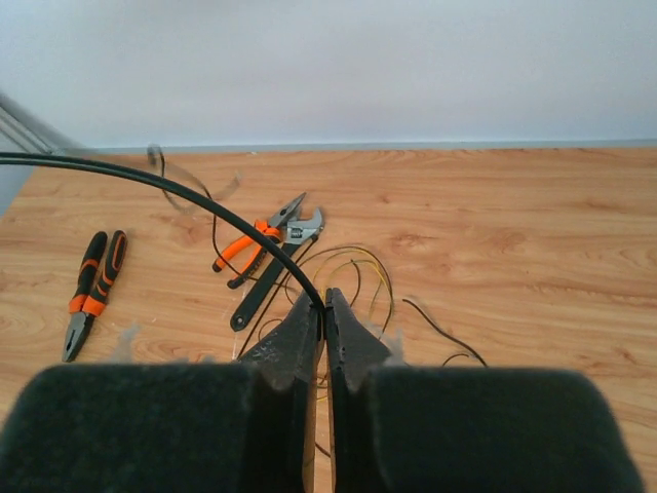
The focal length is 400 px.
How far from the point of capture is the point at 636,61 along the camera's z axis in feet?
1.375

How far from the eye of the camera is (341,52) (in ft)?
1.589

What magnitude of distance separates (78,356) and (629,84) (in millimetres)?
754

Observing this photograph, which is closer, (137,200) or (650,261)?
(650,261)

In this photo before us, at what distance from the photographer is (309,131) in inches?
24.13

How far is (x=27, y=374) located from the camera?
53.7cm

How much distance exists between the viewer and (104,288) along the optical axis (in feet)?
1.848

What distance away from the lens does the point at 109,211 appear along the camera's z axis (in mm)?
664

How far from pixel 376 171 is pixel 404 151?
0.051 metres

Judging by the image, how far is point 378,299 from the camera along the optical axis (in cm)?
46.8

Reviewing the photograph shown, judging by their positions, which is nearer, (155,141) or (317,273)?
(317,273)

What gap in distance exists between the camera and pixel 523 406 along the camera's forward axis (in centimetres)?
3.2

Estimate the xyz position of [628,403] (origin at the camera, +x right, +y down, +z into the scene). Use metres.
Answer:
(0.274, 0.144, 0.357)

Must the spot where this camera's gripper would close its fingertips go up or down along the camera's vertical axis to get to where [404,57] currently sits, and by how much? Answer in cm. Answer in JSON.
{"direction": "up", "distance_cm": 24.1}

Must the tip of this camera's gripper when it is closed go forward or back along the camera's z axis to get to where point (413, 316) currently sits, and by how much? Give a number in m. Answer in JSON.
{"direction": "forward", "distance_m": 0.297}

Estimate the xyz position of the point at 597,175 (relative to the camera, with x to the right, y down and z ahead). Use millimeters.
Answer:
(329, -83, 478)

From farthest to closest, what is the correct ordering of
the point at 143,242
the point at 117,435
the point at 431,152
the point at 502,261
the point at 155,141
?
the point at 155,141
the point at 143,242
the point at 431,152
the point at 502,261
the point at 117,435

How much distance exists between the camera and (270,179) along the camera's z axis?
60.9 cm

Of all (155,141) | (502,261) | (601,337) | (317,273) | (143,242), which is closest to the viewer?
(601,337)

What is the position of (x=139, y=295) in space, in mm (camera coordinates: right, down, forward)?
(-262, 72, 558)

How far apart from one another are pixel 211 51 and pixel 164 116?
0.179m

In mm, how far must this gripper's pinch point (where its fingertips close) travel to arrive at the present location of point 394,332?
316

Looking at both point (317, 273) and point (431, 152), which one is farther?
point (431, 152)

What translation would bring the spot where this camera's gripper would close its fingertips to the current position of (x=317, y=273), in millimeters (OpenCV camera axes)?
(-4, 18, 357)

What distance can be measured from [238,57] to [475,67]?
298mm

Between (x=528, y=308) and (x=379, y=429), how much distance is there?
17.46 inches

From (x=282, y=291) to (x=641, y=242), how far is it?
1.332 ft
